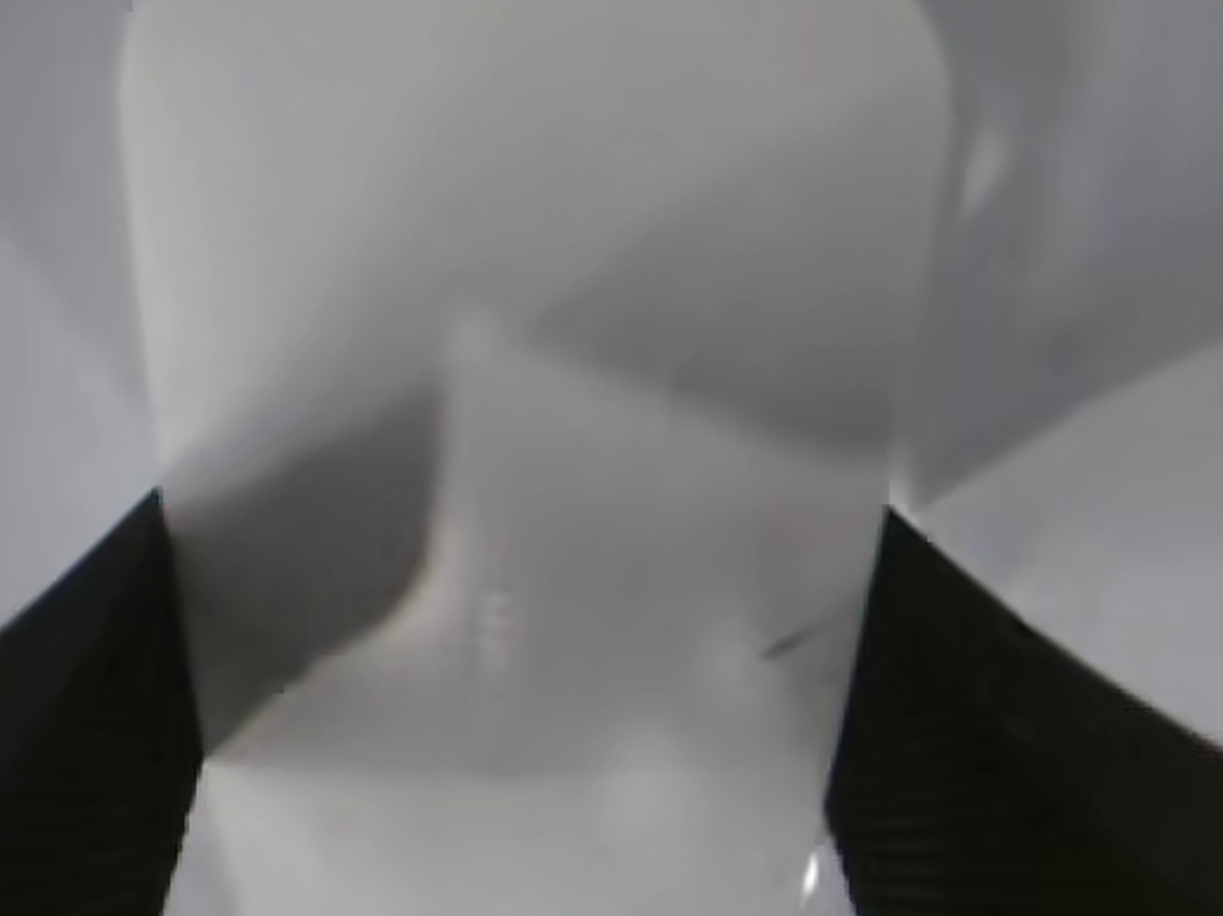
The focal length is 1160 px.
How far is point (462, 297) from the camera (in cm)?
9.1
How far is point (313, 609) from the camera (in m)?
0.105
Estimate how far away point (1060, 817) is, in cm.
6.4
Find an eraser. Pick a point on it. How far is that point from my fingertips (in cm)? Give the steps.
Where the fingertips would meet: at (505, 553), depth ≈ 12.1 cm
Eraser: at (538, 259), depth ≈ 9.0 cm
Forward = object depth - fingertip depth = 9.0 - 12.1 = -3.1 cm
Right of the fingertips ≈ 0.3 cm
Down from the fingertips ≈ -2.9 cm
Total distance = √(forward² + right² + down²) = √((-3.1)² + 0.3² + (-2.9)²) = 4.3 cm
